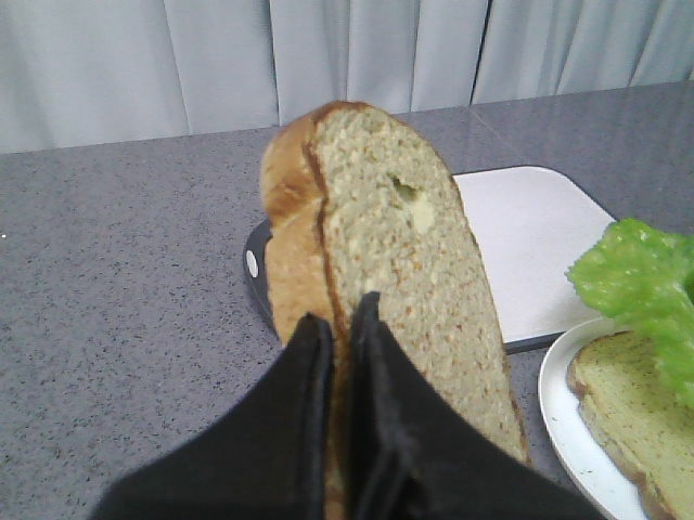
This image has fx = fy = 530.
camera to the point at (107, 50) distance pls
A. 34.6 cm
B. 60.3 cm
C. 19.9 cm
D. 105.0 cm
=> B
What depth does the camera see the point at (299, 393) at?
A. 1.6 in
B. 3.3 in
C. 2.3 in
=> B
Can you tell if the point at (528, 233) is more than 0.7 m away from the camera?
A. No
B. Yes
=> A
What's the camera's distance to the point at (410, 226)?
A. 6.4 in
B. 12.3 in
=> A
